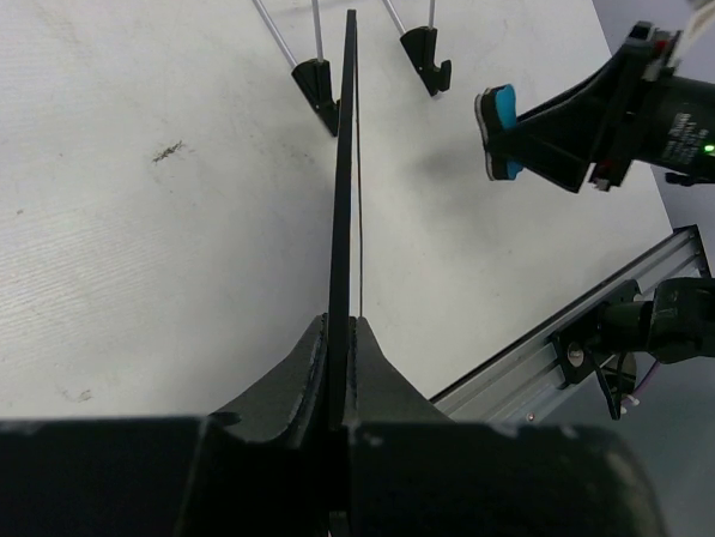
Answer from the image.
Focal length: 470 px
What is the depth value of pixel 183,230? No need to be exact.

37 centimeters.

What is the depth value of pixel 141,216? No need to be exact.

35 centimeters.

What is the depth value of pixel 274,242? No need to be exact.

40 centimeters.

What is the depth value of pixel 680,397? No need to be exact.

69 centimeters.

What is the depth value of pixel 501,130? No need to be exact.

36 centimeters.

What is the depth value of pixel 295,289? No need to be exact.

41 centimeters.

